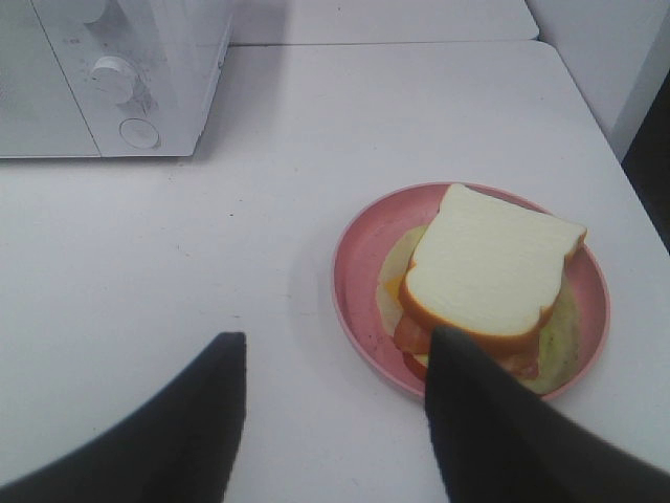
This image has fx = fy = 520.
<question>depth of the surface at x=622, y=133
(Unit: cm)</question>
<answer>about 54.8 cm</answer>
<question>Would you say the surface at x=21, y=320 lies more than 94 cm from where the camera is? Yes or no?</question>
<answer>no</answer>
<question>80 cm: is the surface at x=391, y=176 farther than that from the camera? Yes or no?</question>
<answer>no</answer>
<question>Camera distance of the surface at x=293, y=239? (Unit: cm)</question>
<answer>about 47.4 cm</answer>
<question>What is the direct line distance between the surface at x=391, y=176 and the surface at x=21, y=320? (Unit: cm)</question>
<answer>about 34.7 cm</answer>
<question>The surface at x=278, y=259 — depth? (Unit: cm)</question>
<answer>about 45.9 cm</answer>
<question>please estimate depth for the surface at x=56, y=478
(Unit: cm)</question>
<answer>about 6.4 cm</answer>
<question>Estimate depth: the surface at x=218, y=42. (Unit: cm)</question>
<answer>about 62.0 cm</answer>
